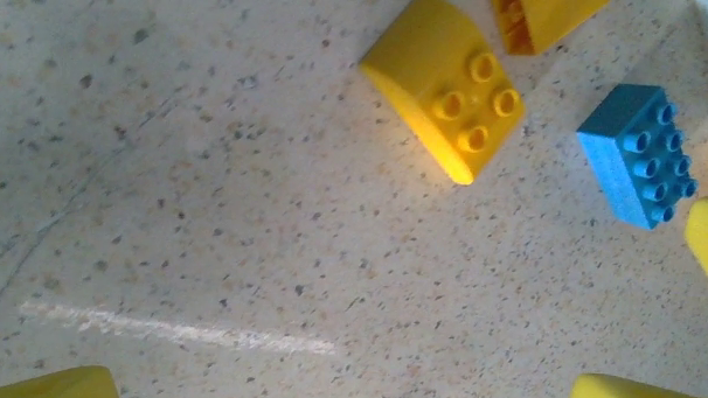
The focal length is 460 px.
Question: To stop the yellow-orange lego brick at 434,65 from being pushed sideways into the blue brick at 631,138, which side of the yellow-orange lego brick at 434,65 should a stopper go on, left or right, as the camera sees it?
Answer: Right

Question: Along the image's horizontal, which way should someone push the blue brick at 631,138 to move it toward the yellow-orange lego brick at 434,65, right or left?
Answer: Left

